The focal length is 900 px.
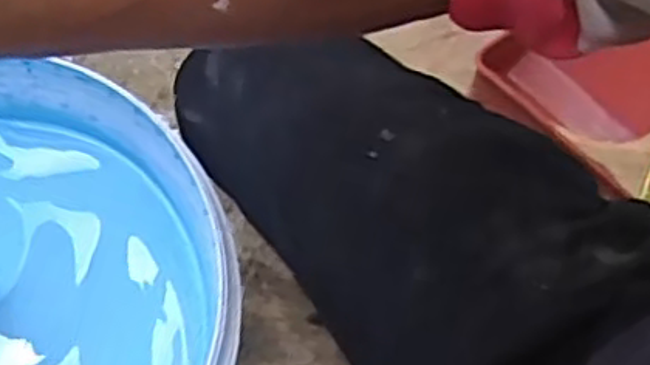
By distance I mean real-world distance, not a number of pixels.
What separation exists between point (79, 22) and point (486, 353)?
0.37 m

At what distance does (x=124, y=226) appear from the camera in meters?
0.59

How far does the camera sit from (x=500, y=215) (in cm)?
58.2

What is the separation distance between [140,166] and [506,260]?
0.24 metres

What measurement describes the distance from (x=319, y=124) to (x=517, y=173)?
12.9 centimetres

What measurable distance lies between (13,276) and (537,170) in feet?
1.15

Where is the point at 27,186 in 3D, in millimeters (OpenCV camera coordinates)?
(-200, 3, 586)

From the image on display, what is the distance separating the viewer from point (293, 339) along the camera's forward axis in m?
0.85

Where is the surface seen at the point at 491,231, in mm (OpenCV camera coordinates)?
(98, 29, 579)

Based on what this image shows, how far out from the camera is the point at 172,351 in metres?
0.57

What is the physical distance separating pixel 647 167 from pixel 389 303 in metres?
0.45

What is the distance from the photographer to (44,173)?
1.926 feet

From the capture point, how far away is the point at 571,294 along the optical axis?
1.839 feet

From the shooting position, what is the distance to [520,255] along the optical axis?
0.57 meters

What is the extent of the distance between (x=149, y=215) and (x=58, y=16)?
0.33 m

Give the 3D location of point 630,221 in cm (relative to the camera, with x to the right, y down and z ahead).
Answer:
(18.3, 2.4, 60.1)

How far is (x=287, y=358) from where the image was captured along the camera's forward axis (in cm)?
84.3

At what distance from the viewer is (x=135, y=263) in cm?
58.7
